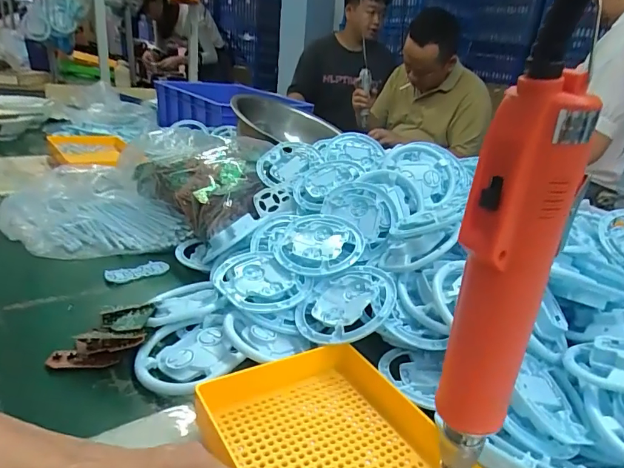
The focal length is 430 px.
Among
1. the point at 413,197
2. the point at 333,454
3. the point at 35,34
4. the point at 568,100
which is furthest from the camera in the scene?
the point at 35,34

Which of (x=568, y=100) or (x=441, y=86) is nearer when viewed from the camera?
(x=568, y=100)

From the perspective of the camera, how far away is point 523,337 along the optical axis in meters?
0.178

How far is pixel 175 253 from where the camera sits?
61.8cm

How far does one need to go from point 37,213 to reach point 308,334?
1.584ft

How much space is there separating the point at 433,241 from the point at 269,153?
1.115ft

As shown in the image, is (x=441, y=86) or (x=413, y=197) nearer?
(x=413, y=197)

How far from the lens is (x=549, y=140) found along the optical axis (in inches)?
5.49

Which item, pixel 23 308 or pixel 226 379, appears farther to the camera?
pixel 23 308

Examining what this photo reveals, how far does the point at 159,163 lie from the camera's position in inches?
26.99

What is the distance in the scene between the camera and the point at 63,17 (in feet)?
7.301

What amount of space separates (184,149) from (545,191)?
0.661 m

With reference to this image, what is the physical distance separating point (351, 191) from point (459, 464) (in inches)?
15.53

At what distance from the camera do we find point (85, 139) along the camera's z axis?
3.760ft

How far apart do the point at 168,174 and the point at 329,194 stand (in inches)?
10.14

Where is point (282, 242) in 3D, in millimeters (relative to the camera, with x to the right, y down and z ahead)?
(-35, 11, 521)

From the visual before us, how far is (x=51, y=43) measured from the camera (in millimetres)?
2232

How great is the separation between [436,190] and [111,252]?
0.467 meters

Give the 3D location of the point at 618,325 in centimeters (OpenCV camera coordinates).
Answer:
(29.4, 8.8, 38.6)

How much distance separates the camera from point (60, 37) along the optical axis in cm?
219.8

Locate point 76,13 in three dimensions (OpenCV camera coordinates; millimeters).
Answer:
(-1150, -1083, 2226)

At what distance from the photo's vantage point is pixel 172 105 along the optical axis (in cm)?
134.7

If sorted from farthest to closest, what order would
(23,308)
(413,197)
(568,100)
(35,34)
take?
(35,34), (413,197), (23,308), (568,100)
